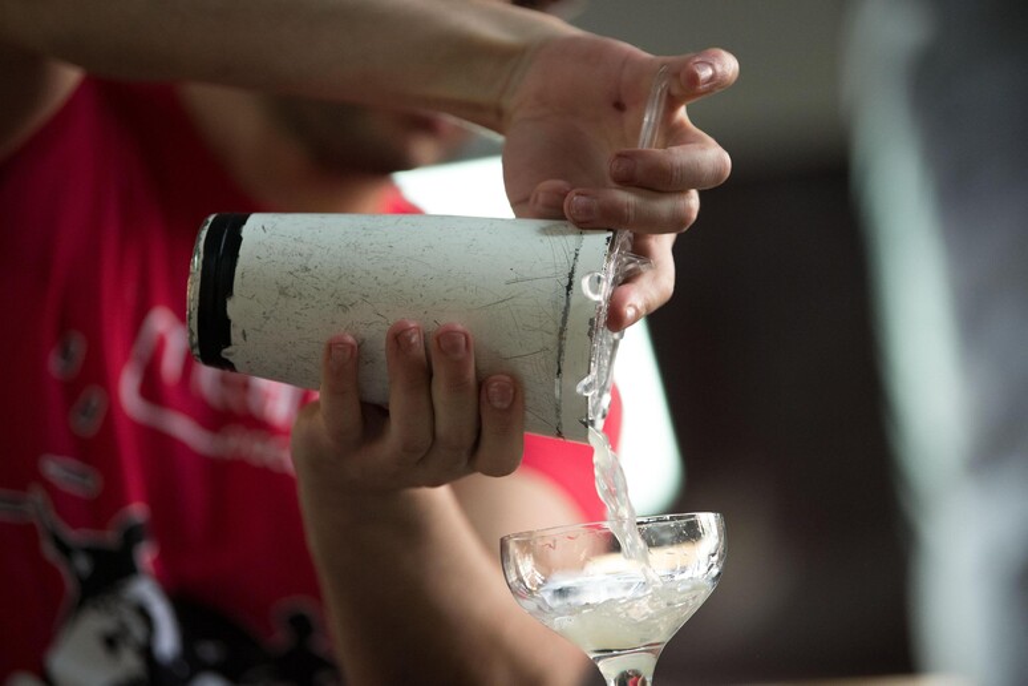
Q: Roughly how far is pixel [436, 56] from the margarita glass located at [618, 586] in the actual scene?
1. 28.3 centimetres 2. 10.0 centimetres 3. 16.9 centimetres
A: 1. 28.3 centimetres
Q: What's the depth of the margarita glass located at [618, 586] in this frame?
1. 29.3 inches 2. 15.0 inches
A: 1. 29.3 inches
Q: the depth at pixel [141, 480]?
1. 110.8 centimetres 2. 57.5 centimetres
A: 1. 110.8 centimetres
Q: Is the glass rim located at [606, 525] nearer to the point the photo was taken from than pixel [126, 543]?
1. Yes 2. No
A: 1. Yes
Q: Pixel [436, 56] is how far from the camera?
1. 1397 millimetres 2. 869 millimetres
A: 2. 869 millimetres
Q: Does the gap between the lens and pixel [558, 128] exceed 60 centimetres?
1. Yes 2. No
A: 1. Yes
